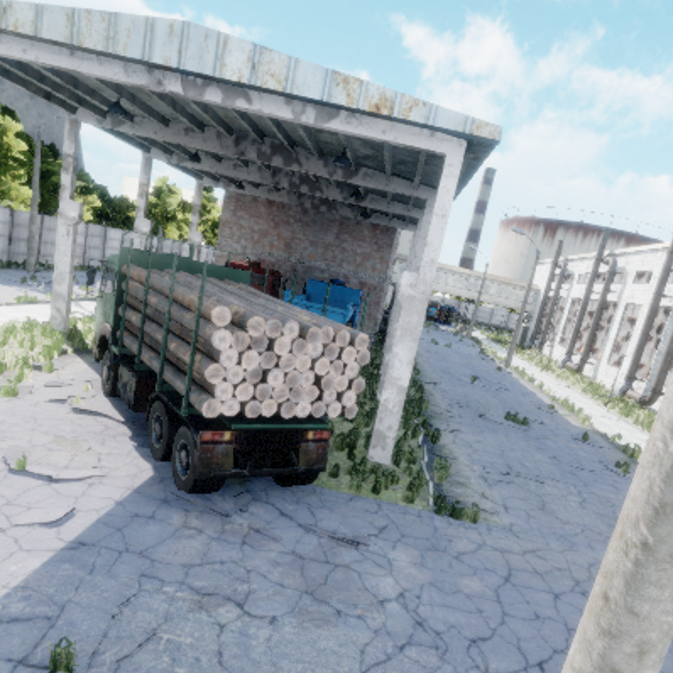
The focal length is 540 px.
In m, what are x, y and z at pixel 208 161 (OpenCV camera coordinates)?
(-5.76, -7.80, 26.56)

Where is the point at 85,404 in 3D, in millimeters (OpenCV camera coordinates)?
(-6120, 1771, 13518)

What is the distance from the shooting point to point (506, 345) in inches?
2416

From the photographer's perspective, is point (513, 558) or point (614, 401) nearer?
point (513, 558)

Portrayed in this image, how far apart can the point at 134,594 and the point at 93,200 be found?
54.9m

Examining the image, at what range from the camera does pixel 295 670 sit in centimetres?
591

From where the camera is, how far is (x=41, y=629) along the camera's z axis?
5907 millimetres

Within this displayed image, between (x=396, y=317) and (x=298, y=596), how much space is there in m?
14.0

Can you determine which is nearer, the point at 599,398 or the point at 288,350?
the point at 288,350

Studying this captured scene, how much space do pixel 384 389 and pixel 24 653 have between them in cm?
945

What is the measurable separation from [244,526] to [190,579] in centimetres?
183

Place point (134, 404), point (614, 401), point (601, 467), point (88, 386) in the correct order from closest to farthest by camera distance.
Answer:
point (134, 404)
point (88, 386)
point (601, 467)
point (614, 401)

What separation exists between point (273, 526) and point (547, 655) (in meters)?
4.83

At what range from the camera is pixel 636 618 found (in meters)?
2.40

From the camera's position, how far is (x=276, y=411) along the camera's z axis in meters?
9.71

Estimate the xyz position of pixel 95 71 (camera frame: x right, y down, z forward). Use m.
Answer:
(-5.43, -5.88, 13.58)

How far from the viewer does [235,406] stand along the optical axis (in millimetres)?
9164

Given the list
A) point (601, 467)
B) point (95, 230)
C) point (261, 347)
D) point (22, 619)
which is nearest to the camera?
point (22, 619)

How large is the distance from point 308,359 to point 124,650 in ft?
17.6

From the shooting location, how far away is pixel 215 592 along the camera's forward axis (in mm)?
7124

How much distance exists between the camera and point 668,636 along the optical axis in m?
2.40

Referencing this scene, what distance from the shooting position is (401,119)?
41.4ft

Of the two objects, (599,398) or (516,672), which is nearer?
(516,672)
